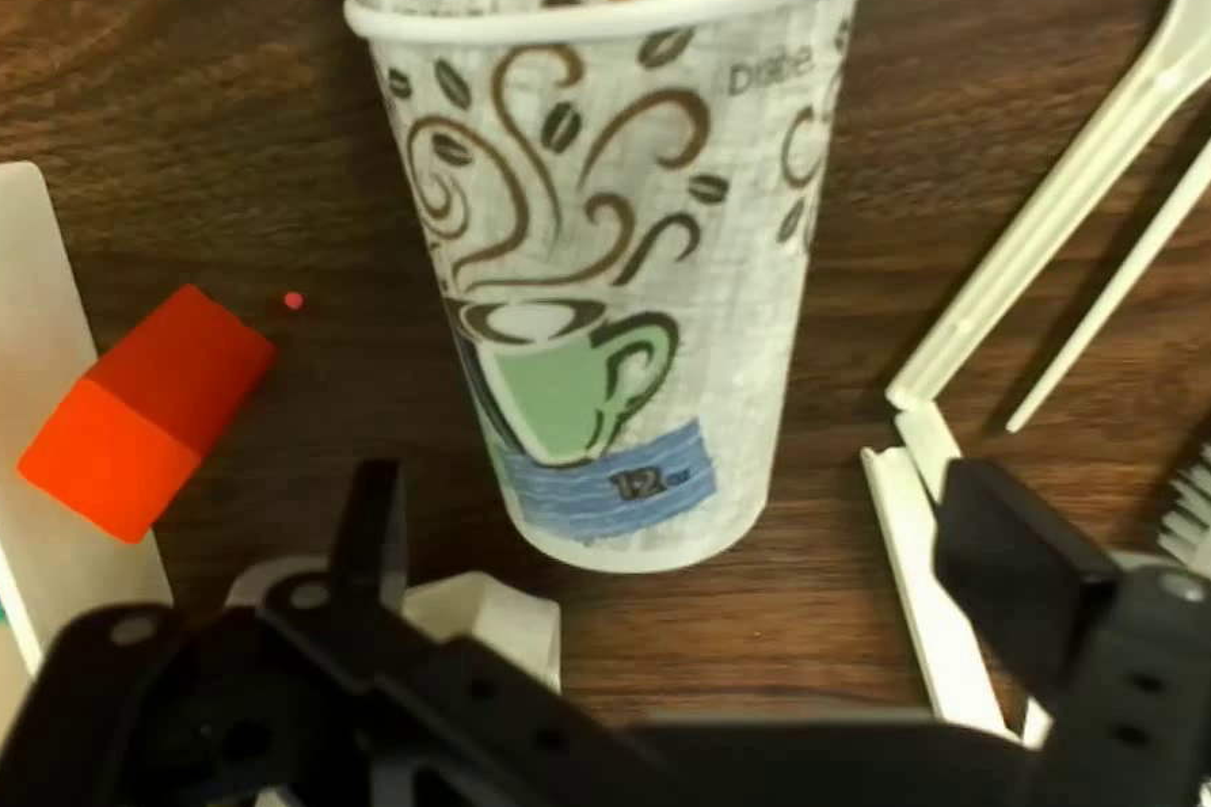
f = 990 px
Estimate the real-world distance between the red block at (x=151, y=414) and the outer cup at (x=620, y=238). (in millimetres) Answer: I'd say 102 mm.
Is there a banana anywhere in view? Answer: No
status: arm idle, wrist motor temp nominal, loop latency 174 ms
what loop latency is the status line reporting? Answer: 174 ms
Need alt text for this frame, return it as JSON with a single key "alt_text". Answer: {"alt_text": "Wrist camera view of a patterned paper coffee cup on a dark wood surface, with a red block to the left, white plastic pieces to the right and black gripper fingers in the foreground."}
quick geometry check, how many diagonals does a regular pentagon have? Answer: A regular pentagon has five diagonals.
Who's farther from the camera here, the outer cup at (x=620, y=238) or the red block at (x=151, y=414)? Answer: The red block, it's more distant.
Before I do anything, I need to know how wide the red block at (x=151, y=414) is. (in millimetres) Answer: roughly 28 mm
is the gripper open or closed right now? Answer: Open
